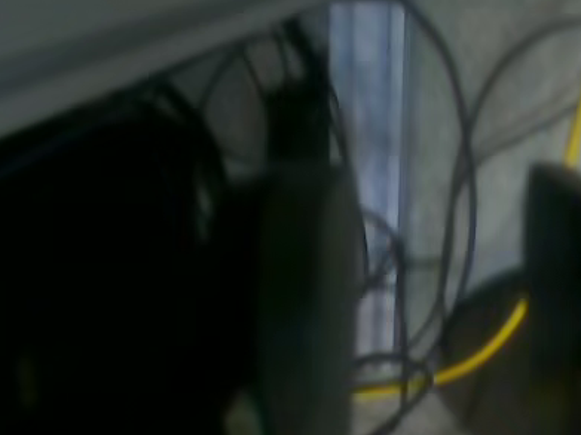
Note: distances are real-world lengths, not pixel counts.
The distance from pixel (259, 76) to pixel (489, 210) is 20.0 centimetres.
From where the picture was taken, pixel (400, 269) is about 65.3 centimetres away.
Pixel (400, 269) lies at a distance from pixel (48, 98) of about 45.8 centimetres.
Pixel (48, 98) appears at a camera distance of 22.6 centimetres.
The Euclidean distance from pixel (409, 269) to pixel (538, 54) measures 20.2 centimetres.
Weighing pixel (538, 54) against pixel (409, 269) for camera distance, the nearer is pixel (538, 54).
